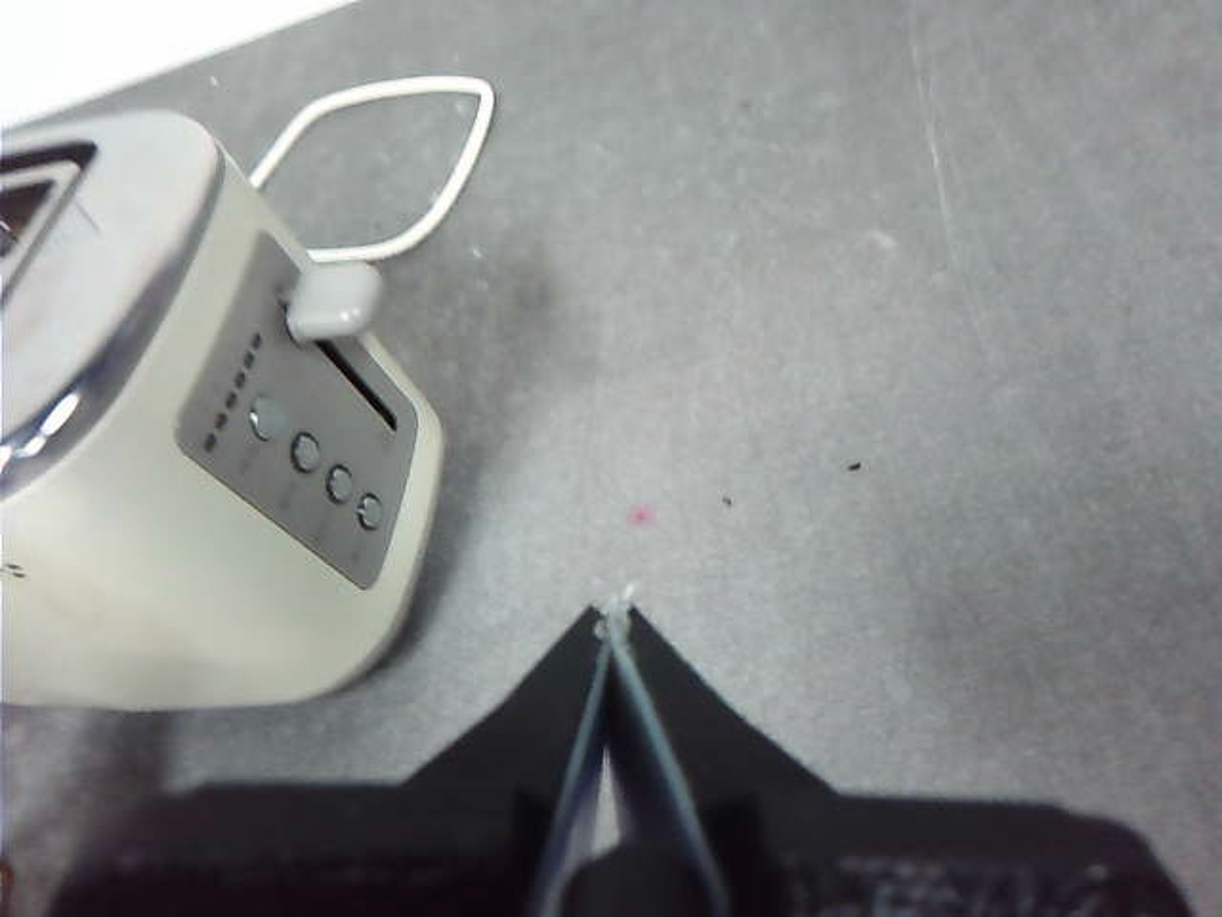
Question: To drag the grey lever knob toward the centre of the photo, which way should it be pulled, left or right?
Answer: Right.

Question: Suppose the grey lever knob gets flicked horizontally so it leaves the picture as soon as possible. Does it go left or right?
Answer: Left.

